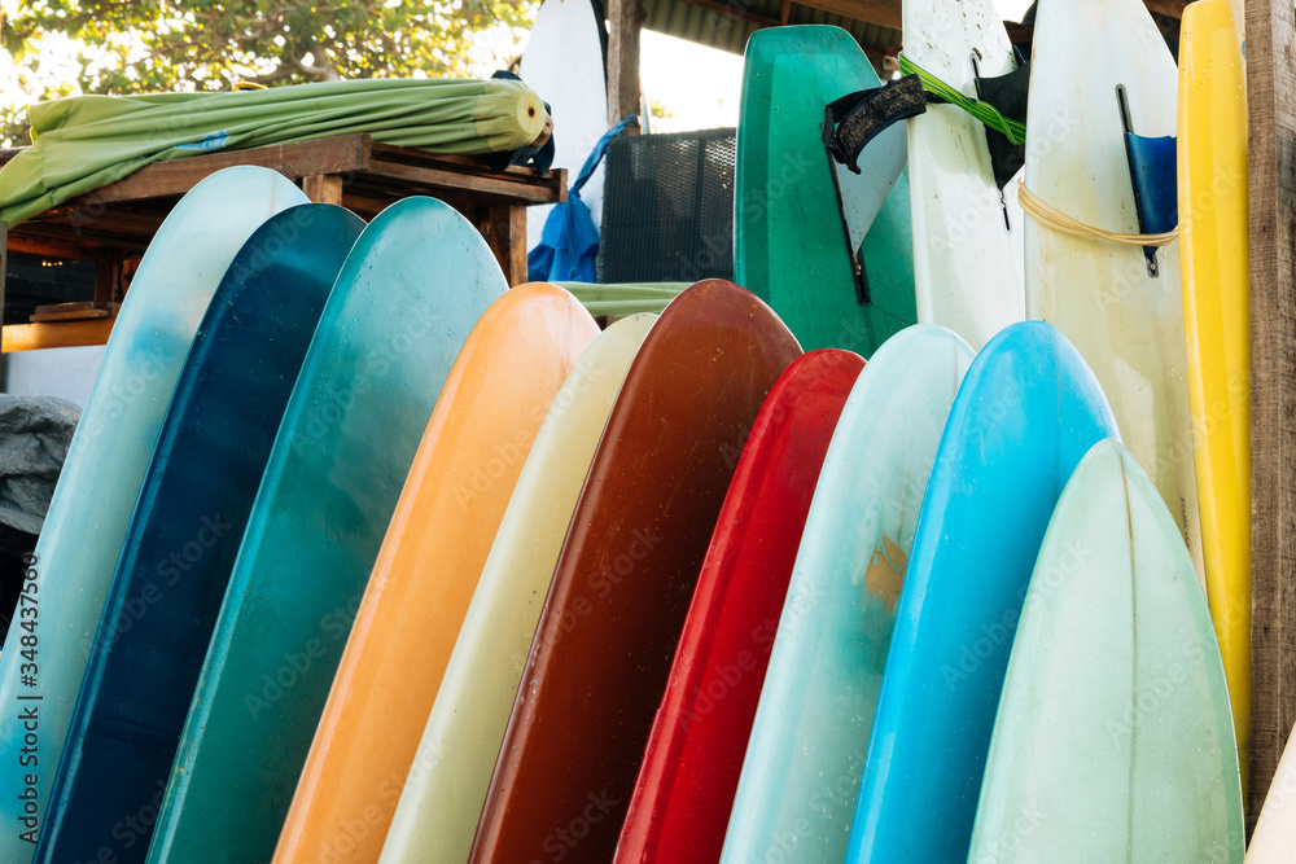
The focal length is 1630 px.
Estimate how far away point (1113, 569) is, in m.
3.097
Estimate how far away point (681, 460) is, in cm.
341.3
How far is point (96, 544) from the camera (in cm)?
384.2
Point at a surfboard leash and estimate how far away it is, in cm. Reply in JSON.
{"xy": [1082, 228], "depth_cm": 451.5}
